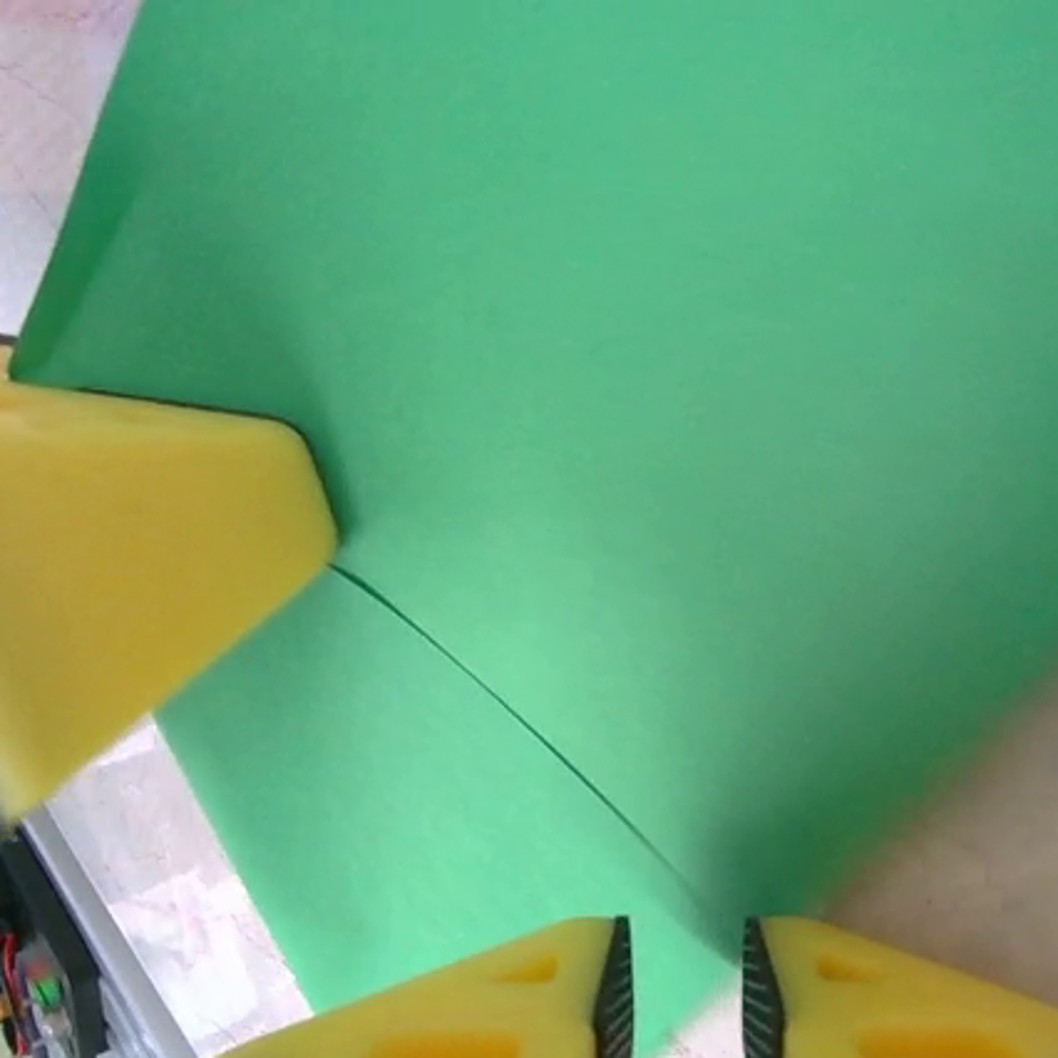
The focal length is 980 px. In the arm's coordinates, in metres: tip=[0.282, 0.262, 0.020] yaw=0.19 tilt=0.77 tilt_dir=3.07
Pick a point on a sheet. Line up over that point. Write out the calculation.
Sheet: pixel (758, 371)
Where the gripper would land: (743, 929)
Gap right in the image ≈ 0.004 m
Gap up in the image ≈ 0.055 m
Image right, in the arm's axes = (cos(yaw), sin(yaw)) = (cos(0.19), sin(0.19)) = (0.982, 0.189)
Image up, in the arm's axes = (-sin(yaw), cos(yaw)) = (-0.189, 0.982)
Move = gap right × image right + gap up × image up = 0.004 × (0.982, 0.189) + 0.055 × (-0.189, 0.982) = (-0.006, 0.055) m
New position = tip + move = (0.282, 0.262) + (-0.006, 0.055) = (0.276, 0.317) m
Distance to move = √((-0.006)² + 0.055²) = 0.055 m
Lined up to begin with (within 0.02 m)? 0.055 ≥ 0.02, so no
